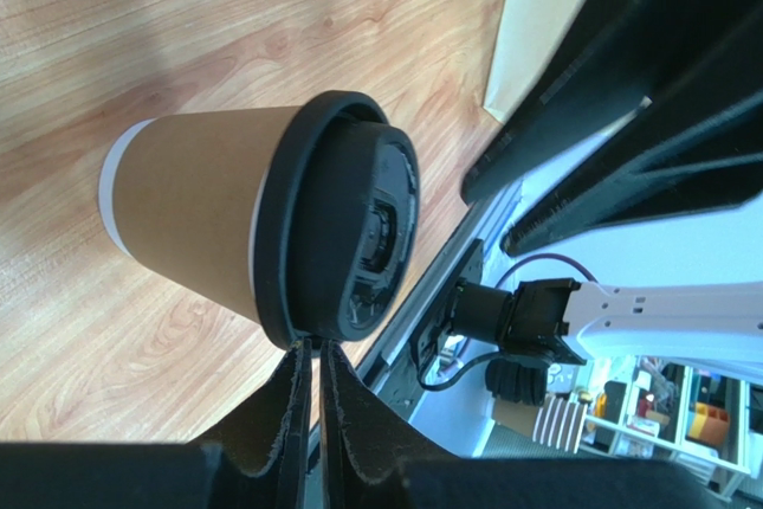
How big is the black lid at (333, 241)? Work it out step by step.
Physical size: about 7.5 cm
Opposite edges: (322, 336), (352, 92)
Size in pixels = sqrt((352 - 322)^2 + (336 - 92)^2) = 246 px
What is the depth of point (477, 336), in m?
0.572
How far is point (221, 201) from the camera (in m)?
0.152
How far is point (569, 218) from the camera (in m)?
0.149
